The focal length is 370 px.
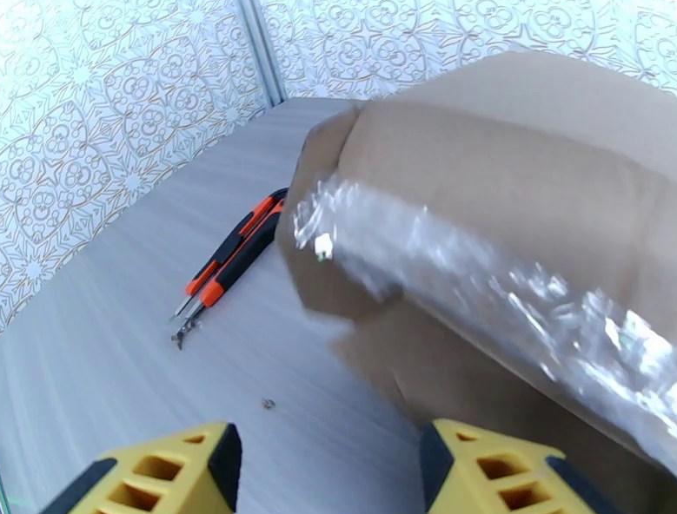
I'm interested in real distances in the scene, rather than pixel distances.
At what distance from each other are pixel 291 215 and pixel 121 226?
38.4 centimetres

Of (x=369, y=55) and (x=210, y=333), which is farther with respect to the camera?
(x=369, y=55)

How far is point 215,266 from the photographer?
0.977 ft

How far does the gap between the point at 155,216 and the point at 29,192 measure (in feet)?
0.78

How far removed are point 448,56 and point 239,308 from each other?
0.41m

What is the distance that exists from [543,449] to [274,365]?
18.7cm

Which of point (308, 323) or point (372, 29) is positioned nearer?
point (308, 323)

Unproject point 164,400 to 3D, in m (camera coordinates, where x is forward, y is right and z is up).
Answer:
(0.218, -0.120, -0.100)

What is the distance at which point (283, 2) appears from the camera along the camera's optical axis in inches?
20.06

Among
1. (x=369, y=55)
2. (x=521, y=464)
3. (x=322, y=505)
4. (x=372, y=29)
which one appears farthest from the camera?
(x=369, y=55)

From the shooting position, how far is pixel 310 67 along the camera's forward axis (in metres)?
0.58

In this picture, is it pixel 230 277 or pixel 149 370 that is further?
pixel 230 277

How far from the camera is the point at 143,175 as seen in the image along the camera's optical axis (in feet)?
1.75

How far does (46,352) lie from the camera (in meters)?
0.28

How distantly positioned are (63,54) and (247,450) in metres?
0.56

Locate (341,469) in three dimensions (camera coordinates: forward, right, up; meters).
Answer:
(0.168, 0.002, -0.111)

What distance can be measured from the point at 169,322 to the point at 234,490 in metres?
0.22

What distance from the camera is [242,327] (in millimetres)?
255

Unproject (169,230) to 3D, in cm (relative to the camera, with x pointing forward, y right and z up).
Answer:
(37.7, -18.9, 3.0)

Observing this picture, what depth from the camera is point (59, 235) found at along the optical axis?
0.44 metres

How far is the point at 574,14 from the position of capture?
0.27m

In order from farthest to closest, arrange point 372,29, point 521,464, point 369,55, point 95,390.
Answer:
point 369,55, point 372,29, point 95,390, point 521,464

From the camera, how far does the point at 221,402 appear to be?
0.21m
